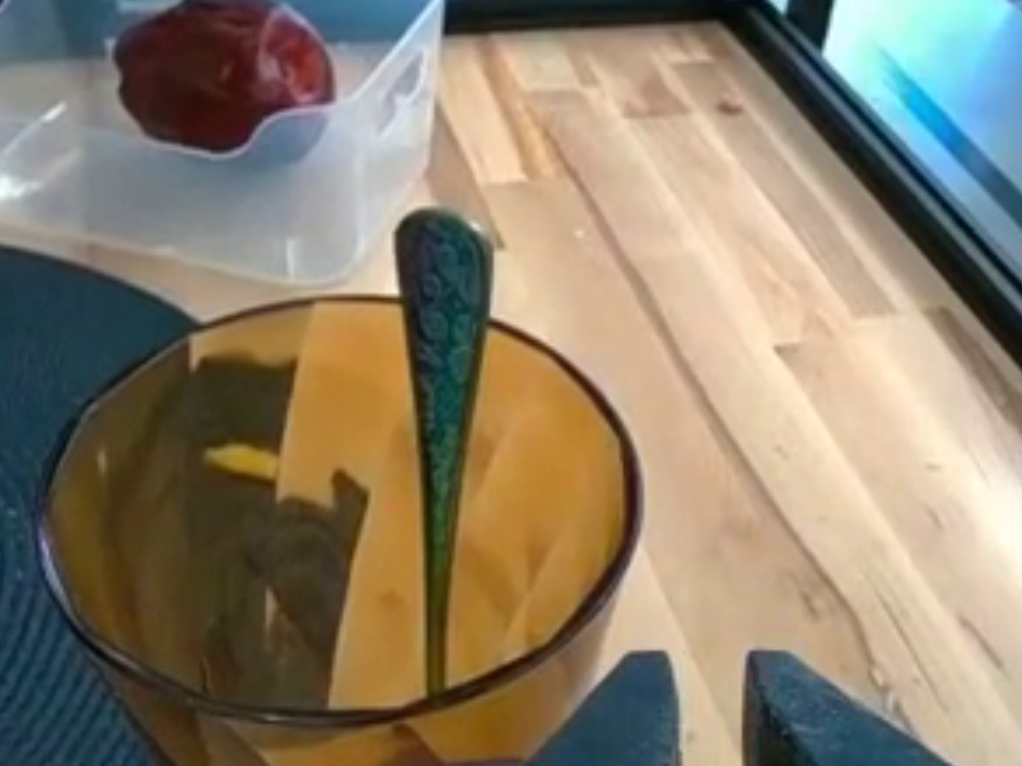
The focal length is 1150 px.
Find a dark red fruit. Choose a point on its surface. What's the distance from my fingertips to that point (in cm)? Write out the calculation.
Where the fingertips would meet: at (732, 714), depth ≈ 10.9 cm
Dark red fruit: at (222, 61), depth ≈ 45.6 cm
Ahead = object depth − fingertip depth = 45.6 − 10.9 = 34.7 cm
Right of the fingertips ≈ -17.0 cm
Down from the fingertips ≈ -20.2 cm
Total distance = √(ahead² + right² + down²) = √(34.7² + (-17.0)² + (-20.2)²) = 43.6 cm
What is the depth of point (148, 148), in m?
0.424
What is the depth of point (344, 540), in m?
0.233
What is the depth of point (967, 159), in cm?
232.6
